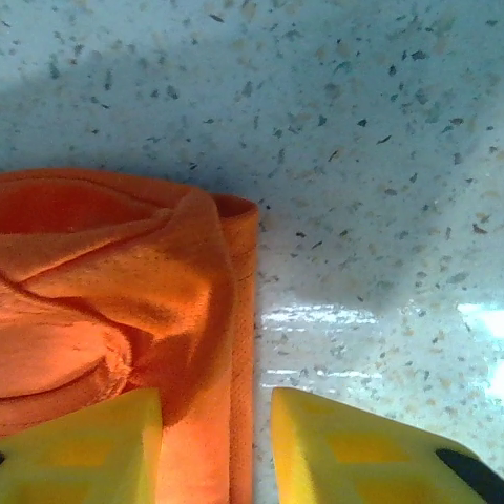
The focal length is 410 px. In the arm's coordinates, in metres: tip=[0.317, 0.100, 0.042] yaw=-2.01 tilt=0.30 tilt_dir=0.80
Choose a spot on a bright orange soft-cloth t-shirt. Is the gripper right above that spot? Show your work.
Bright orange soft-cloth t-shirt: at (38, 294)
Spot straight below the gripper: (229, 374)
Gap right in the image ≈ -0.045 m
Gap up in the image ≈ 0.022 m
Image right, in the arm's axes = (cos(yaw), sin(yaw)) = (cos(-2.01), sin(-2.01)) = (-0.425, -0.905)
Image up, in the arm's axes = (-sin(yaw), cos(yaw)) = (0.905, -0.425)
Move = gap right * image right + gap up * image up = -0.045 * (-0.425, -0.905) + 0.022 * (0.905, -0.425) = (0.039, 0.031) m
New position = tip + move = (0.317, 0.100) + (0.039, 0.031) = (0.356, 0.131) m
Distance to move = sqrt(0.039^2 + 0.031^2) = 0.050 m
Lined up (within 0.02 m)? 0.050 >= 0.02, so no
